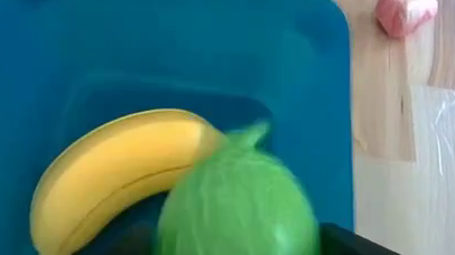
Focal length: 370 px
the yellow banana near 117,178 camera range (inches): 5.6
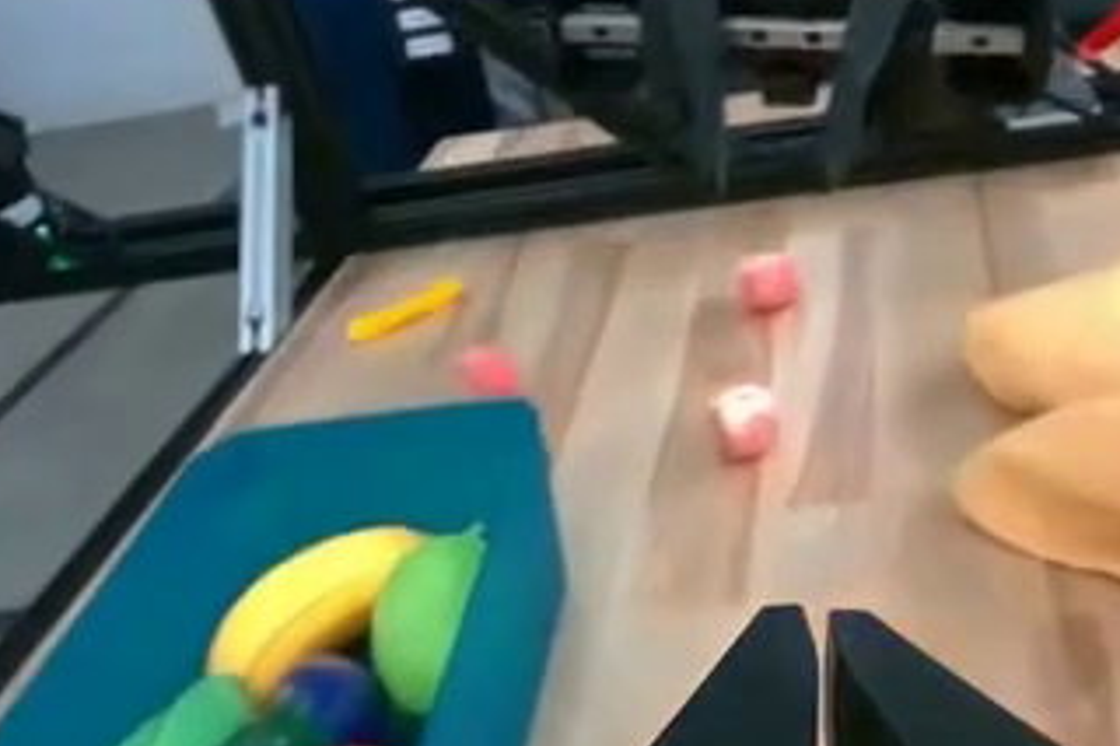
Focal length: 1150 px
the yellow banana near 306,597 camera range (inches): 14.4
